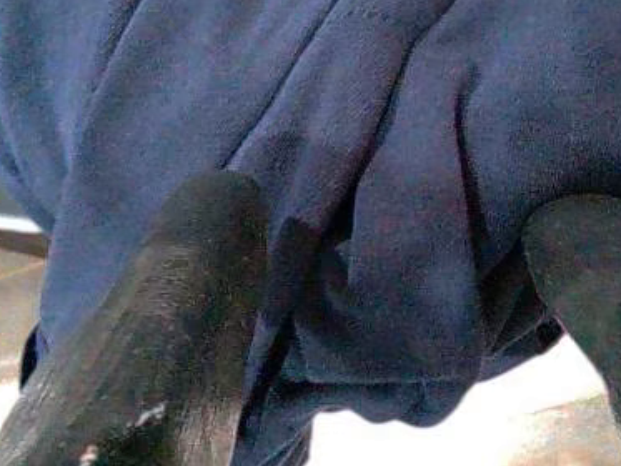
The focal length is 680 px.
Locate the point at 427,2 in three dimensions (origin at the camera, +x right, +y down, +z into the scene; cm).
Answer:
(1.9, -3.8, 10.8)

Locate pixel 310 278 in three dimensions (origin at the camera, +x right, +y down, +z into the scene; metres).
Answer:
(0.000, 0.008, 0.117)

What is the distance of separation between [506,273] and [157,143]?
7.0 centimetres

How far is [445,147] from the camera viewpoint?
0.10m

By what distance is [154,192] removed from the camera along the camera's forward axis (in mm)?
133

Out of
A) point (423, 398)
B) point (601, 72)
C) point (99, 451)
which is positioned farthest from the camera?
point (423, 398)

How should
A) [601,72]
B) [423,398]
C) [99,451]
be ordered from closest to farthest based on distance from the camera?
[99,451] → [601,72] → [423,398]

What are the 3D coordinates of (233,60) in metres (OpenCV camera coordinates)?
(-0.014, -0.032, 0.126)

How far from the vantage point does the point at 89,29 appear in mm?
145

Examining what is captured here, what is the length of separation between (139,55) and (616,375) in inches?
4.02

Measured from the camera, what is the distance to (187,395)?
6.3cm

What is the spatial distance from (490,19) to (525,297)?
0.152 feet

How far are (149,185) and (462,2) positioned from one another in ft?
0.22

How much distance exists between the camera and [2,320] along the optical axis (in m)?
0.86

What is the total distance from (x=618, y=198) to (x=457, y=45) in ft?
0.11

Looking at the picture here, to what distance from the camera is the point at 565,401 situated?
2.028 feet

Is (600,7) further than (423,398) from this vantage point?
No

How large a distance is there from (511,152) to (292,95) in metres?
0.04

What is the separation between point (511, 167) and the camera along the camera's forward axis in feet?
0.33

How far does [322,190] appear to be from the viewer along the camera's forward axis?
0.11m

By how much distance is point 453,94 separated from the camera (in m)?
0.10

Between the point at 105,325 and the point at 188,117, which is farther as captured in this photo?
the point at 188,117

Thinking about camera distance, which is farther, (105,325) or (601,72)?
(601,72)
